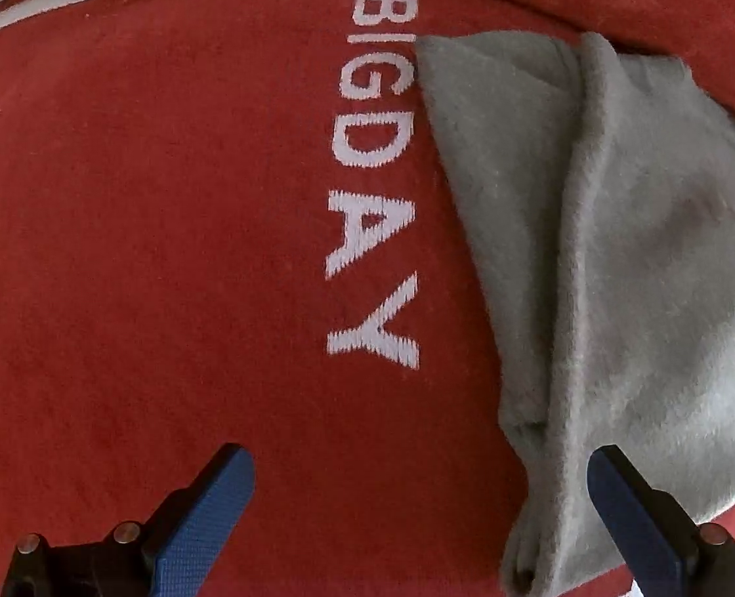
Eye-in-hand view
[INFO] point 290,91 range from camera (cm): 17
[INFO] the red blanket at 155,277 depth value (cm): 15
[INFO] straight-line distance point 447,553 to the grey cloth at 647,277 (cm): 16
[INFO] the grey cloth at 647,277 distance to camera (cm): 17
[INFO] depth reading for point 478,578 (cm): 15
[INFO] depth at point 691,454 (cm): 15
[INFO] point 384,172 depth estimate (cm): 17
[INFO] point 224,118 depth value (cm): 17
